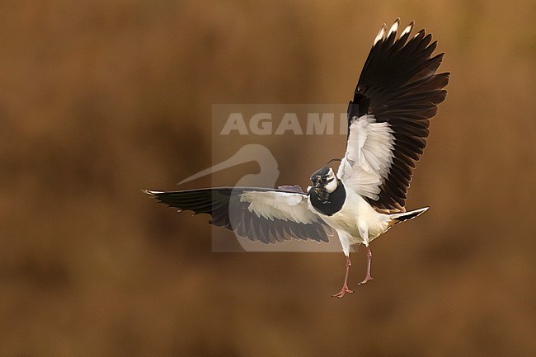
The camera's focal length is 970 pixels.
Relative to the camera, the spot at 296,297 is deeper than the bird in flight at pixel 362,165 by 1.0 feet.
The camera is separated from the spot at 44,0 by 7.0 feet.
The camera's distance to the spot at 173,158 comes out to 7.0 feet.
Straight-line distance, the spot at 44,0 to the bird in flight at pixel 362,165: 2.7 feet.
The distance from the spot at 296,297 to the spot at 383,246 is 0.7 feet.
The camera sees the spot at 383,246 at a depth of 6.9 feet.
